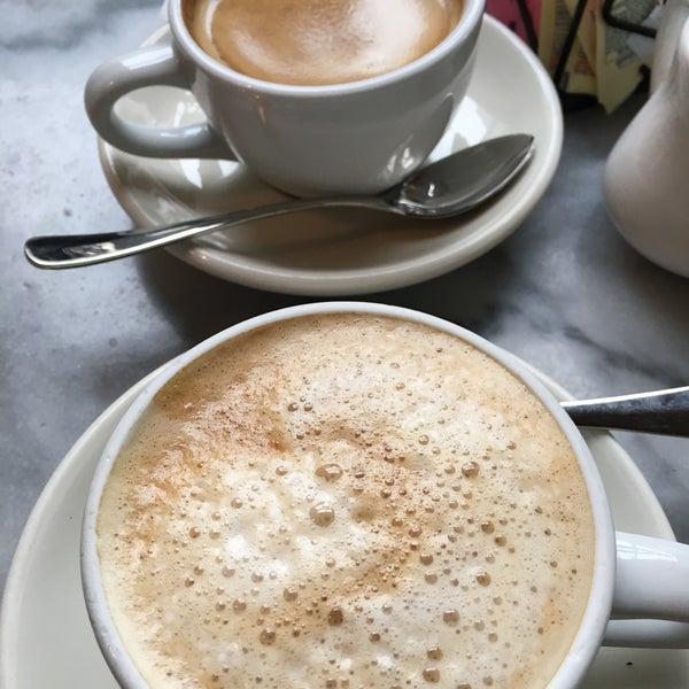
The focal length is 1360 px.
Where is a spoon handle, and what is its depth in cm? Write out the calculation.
Pixel: (162, 238)
Endpoints: (28, 258), (386, 203)
Apparent size = √((386 − 28)² + (258 − 203)²) = 362 px
Actual size ≈ 10.5 cm
Depth = focal length × actual size / apparent size = 1360 × 10.5 / 362 = 39.4 cm
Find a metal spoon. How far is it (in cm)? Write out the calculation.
Pixel: (407, 200)
Endpoints: (28, 258), (531, 155)
Apparent size = √((531 − 28)² + (258 − 155)²) = 513 px
Actual size ≈ 15.2 cm
Depth = focal length × actual size / apparent size = 1360 × 15.2 / 513 = 40.3 cm
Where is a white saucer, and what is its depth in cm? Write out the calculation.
Pixel: (331, 230)
Endpoints: (138, 223), (558, 154)
Apparent size = √((558 − 138)² + (223 − 154)²) = 426 px
Actual size ≈ 12.7 cm
Depth = focal length × actual size / apparent size = 1360 × 12.7 / 426 = 40.5 cm
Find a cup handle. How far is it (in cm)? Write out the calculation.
Pixel: (141, 134)
Endpoints: (98, 67), (235, 159)
Apparent size = √((235 − 98)² + (159 − 67)²) = 165 px
Actual size ≈ 4.9 cm
Depth = focal length × actual size / apparent size = 1360 × 4.9 / 165 = 40.4 cm
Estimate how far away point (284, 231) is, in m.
0.406
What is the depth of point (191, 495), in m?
0.305
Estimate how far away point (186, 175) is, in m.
0.426
